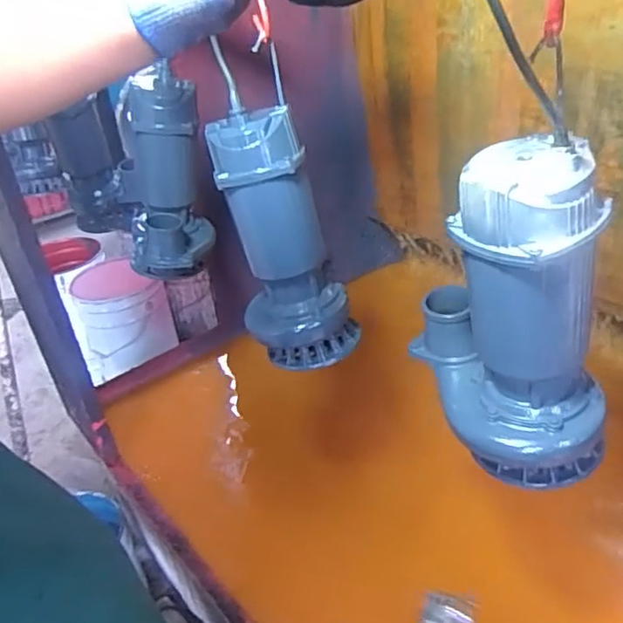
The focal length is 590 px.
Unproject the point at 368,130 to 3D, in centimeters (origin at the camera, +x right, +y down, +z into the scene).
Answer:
(17.2, -54.6, 177.2)

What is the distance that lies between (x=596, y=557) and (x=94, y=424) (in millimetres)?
1089

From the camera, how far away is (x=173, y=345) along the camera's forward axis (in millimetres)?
1812

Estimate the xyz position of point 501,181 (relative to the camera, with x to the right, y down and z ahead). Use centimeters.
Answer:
(17.1, -11.7, 53.0)

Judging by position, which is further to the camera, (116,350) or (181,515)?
(116,350)

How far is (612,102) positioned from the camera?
1.196 metres

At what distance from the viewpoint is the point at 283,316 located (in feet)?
2.996

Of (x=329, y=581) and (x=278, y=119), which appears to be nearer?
(x=278, y=119)

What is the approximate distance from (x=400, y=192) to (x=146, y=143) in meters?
0.798

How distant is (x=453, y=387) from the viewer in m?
0.763

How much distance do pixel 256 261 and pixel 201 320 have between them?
1.243 metres

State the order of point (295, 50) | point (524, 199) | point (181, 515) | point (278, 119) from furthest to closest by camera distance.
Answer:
point (295, 50) → point (181, 515) → point (278, 119) → point (524, 199)

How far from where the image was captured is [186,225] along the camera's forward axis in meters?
1.247

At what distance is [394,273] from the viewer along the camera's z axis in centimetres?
201.8

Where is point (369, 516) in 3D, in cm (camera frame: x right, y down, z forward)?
(13.0, 46.2, 132.1)

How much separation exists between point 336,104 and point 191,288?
0.763m

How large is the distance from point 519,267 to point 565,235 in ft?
0.160

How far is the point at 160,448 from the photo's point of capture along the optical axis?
165.2 centimetres

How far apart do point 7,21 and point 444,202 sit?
1407 millimetres

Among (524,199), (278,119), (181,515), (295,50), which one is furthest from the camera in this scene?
(295,50)

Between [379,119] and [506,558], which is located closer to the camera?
[506,558]

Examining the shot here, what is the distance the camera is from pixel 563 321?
22.35 inches

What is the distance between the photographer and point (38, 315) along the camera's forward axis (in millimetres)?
1270
